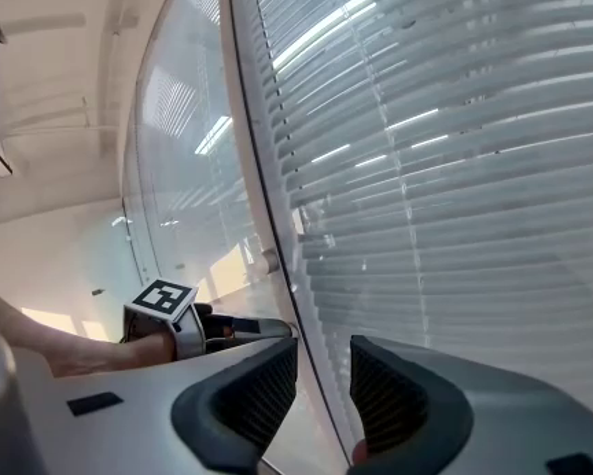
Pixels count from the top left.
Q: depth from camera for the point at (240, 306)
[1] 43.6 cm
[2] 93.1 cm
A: [1]
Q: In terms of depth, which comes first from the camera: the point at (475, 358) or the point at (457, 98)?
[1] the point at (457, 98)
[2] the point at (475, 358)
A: [1]
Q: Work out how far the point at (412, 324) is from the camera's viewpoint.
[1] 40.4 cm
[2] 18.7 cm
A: [2]
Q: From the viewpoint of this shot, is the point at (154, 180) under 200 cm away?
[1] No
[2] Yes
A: [2]
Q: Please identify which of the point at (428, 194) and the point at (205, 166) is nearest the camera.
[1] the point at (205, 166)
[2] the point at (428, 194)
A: [2]
